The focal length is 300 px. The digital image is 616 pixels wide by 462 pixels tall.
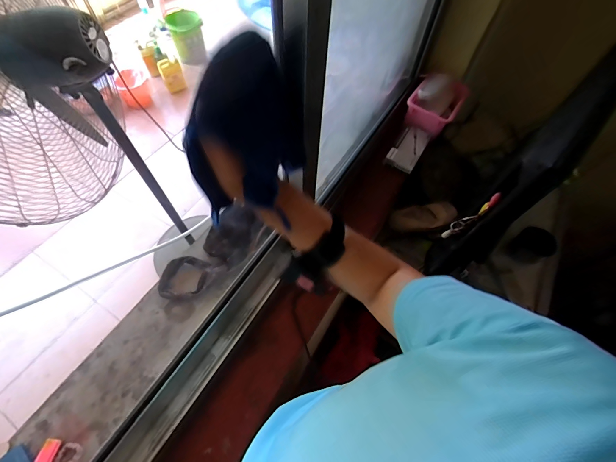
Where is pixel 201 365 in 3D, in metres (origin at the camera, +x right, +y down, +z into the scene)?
(-0.192, 0.240, 0.543)

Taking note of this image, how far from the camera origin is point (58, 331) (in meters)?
1.359

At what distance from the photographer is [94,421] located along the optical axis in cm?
49.4

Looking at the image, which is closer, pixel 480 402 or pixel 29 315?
pixel 480 402

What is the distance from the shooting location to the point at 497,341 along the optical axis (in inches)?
8.47

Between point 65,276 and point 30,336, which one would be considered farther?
point 65,276

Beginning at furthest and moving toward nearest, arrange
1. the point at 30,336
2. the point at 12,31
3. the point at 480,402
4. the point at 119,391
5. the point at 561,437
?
the point at 30,336, the point at 12,31, the point at 119,391, the point at 480,402, the point at 561,437

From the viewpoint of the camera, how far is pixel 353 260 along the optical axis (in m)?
0.383

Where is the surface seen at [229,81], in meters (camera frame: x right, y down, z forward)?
(-0.067, -0.129, 0.260)

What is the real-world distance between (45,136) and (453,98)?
109.2cm

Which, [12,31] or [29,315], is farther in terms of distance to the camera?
[29,315]

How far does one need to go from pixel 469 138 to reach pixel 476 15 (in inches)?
18.80

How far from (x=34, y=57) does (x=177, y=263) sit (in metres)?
0.561

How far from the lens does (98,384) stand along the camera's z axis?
525 millimetres

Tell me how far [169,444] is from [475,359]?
48.9 centimetres

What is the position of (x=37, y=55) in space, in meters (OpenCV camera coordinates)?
(-0.596, -0.386, 0.668)

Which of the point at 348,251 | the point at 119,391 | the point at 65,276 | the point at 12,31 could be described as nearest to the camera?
the point at 348,251

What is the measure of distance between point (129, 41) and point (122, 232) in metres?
1.365

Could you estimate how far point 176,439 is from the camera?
0.479 m

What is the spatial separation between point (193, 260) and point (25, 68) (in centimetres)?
57.5

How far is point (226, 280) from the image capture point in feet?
2.075

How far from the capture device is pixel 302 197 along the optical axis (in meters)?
0.367

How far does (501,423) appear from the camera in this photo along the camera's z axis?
183 millimetres
